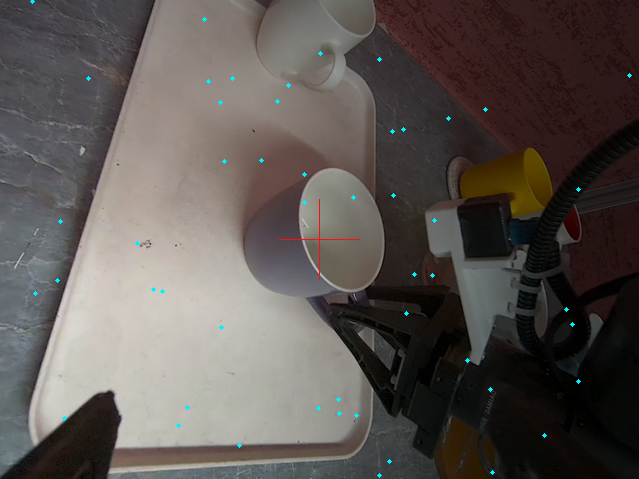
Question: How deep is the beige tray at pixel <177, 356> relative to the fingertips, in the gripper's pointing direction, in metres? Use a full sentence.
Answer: The approach-axis offset between the TCP and the beige tray at pixel <177, 356> is 0.13 meters.

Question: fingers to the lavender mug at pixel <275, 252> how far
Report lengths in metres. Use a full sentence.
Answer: The distance from the fingertips to the lavender mug at pixel <275, 252> is 0.20 meters.

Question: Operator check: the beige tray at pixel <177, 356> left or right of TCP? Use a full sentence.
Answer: Relative to my fingers, the beige tray at pixel <177, 356> is on my left.

